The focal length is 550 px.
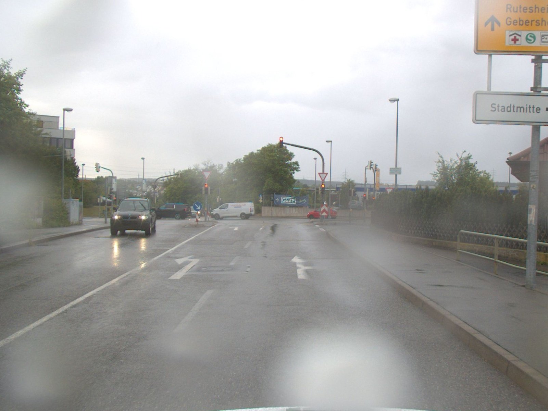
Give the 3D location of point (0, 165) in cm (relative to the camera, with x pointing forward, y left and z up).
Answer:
(2774, 1336, 187)

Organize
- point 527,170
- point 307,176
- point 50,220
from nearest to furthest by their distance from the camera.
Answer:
point 527,170 → point 50,220 → point 307,176

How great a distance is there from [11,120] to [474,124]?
2424cm

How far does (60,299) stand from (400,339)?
213 inches

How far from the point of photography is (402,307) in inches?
318

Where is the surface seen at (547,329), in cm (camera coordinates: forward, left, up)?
(601, -304, -132)

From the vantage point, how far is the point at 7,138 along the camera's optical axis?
2903 cm

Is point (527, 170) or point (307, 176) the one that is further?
point (307, 176)

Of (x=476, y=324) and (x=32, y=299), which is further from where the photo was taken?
(x=32, y=299)

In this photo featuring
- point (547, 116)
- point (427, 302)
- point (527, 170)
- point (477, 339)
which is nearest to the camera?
point (477, 339)

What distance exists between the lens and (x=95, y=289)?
9.62m

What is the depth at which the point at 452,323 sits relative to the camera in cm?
656

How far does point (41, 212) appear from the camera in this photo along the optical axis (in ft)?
101

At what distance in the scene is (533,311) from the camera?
7.06m

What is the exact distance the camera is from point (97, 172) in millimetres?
65263

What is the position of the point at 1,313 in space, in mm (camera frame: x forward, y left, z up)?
(7774, 3731, -1413)

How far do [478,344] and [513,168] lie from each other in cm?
1127

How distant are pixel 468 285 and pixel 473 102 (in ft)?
9.59

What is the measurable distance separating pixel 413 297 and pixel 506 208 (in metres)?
7.65

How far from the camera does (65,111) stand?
41454mm

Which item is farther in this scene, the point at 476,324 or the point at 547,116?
the point at 547,116

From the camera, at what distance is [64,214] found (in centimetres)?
3403

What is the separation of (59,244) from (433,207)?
515 inches
